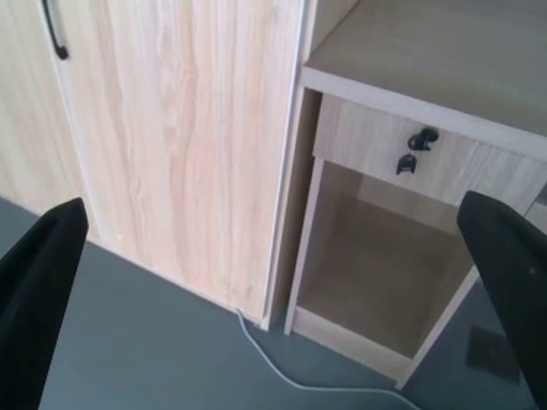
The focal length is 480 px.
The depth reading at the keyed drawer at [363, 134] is 63.8cm.
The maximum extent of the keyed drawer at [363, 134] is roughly 28.1cm.
